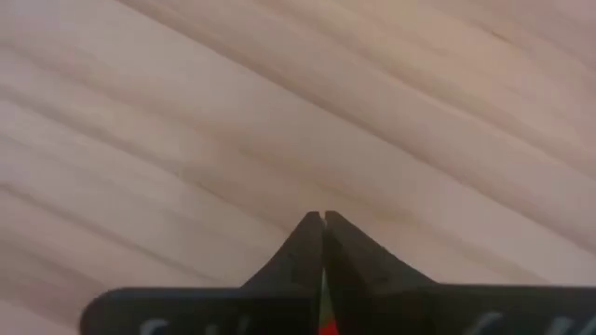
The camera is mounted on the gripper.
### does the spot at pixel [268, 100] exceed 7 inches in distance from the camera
no

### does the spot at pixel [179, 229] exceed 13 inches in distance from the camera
no

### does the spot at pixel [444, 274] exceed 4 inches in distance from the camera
yes

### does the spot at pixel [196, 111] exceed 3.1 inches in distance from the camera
yes

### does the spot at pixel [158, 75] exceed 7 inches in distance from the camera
no

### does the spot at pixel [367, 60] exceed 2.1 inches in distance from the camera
yes

